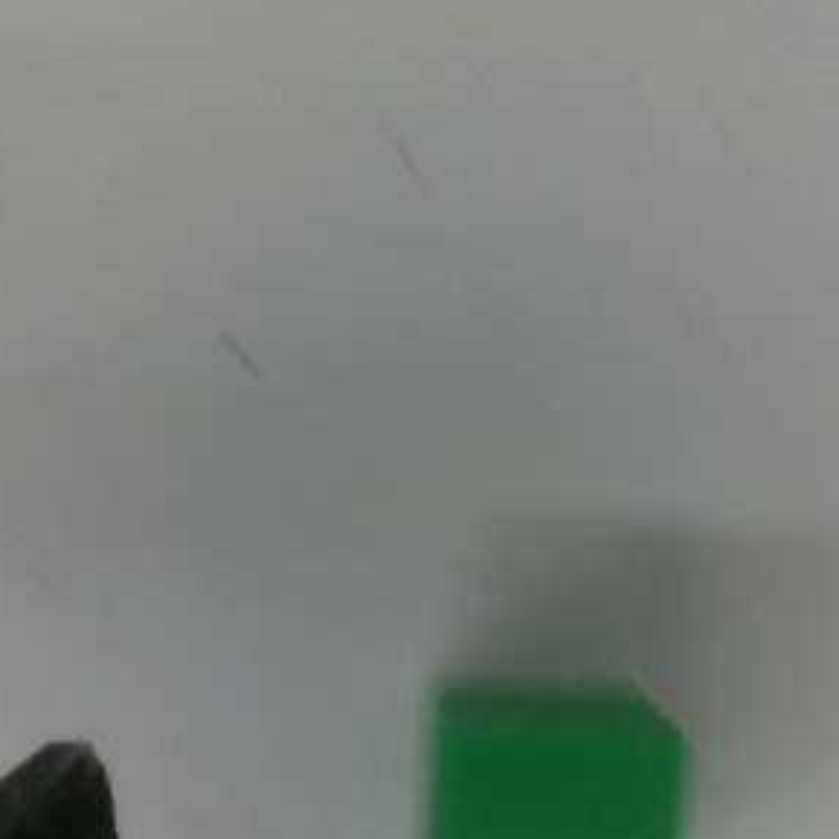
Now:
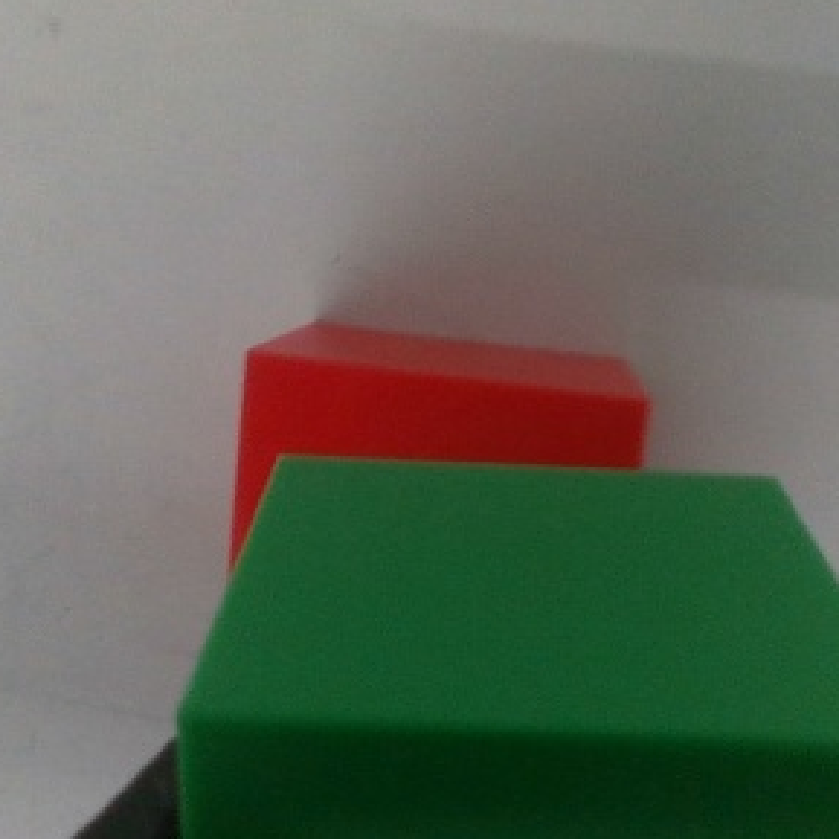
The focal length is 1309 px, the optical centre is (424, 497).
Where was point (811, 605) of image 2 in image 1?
on the gripper
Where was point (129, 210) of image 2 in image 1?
out of view
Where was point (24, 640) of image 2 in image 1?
out of view
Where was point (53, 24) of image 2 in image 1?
out of view
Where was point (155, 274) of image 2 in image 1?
out of view
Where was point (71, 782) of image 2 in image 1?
out of view
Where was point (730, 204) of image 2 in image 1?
out of view
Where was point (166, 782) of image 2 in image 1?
on the gripper
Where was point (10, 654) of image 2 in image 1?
out of view
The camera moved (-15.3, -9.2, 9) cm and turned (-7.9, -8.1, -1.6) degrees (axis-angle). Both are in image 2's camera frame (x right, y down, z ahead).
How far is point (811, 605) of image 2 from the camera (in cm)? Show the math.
Match in image 1: it moves with the camera, so can't triangulate
Depth by eye ~ 10.4 cm
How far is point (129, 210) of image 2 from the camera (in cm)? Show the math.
Match in image 1: out of view, so can't triangulate
Depth by eye ~ 19.8 cm
